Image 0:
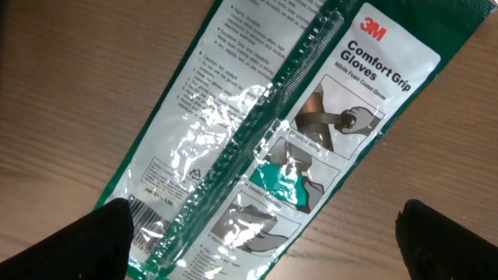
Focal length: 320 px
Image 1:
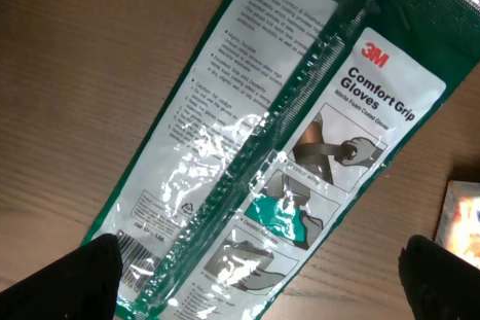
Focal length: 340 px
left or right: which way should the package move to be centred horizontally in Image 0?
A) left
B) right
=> A
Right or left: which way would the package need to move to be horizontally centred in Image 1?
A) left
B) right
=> A
